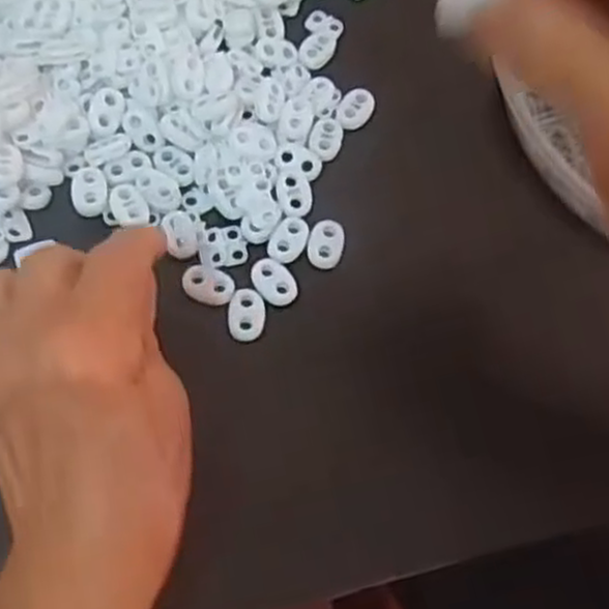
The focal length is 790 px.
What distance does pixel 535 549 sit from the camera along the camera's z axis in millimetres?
458

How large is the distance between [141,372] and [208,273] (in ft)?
0.344

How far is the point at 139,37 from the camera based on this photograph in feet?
1.184

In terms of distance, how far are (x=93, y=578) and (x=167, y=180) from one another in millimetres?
182

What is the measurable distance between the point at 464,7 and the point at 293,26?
0.617 ft

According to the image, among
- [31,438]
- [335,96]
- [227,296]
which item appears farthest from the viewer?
[335,96]

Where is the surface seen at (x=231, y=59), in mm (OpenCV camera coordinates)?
(-35, -118, 374)

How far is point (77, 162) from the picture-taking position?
1.157 feet

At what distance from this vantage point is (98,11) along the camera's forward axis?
1.209 ft

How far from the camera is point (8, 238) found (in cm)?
33.5

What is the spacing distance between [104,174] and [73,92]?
1.65 inches

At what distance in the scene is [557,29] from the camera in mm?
211

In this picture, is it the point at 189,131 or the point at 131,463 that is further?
the point at 189,131

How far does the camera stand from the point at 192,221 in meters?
0.347

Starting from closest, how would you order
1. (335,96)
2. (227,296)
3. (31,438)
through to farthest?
(31,438), (227,296), (335,96)

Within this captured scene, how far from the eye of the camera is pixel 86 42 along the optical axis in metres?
0.359

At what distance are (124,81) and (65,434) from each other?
19.5 cm

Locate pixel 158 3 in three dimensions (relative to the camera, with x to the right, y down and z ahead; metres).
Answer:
(-0.069, -0.143, 0.368)

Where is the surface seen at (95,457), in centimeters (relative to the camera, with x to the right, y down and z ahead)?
(-6.0, 4.4, 22.6)

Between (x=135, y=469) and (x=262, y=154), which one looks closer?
(x=135, y=469)

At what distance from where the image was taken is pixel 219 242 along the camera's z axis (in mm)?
345

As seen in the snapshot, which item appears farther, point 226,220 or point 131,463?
point 226,220

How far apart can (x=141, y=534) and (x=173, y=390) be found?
4.5cm
